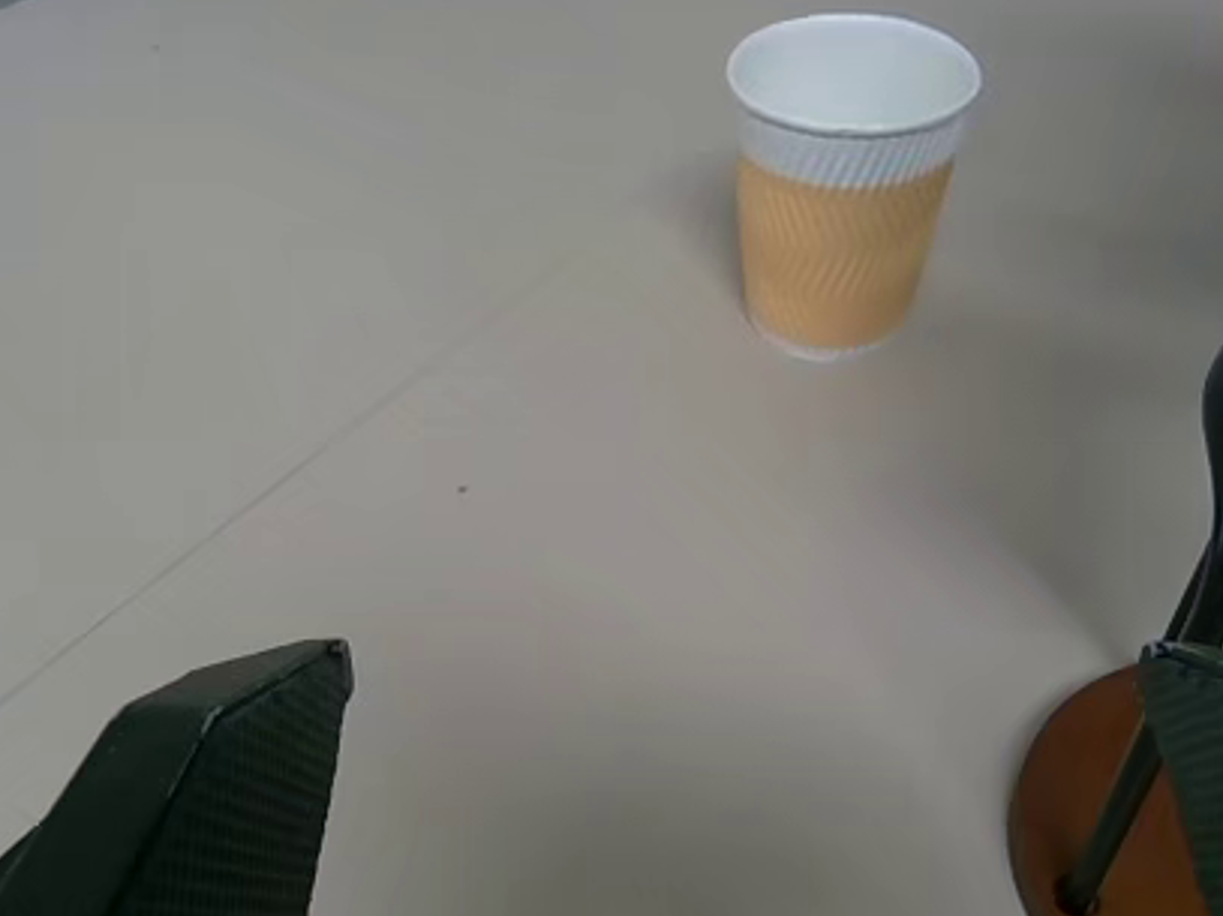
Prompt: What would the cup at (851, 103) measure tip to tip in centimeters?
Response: It measures roughly 10.0 centimetres.

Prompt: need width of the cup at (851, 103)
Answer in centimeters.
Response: Around 5.8 centimetres across.

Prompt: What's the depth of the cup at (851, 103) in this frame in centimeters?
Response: Roughly 35.9 centimetres.

